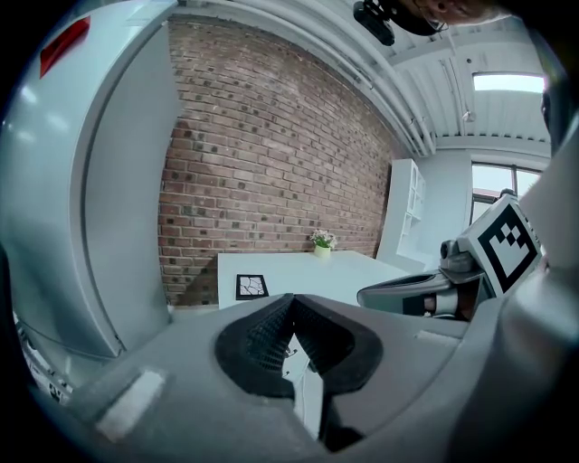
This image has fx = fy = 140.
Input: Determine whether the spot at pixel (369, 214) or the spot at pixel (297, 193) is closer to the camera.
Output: the spot at pixel (297, 193)
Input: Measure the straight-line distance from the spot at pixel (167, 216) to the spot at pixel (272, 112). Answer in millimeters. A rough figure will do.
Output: 867 mm
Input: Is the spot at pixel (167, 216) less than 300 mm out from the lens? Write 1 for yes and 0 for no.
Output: 0
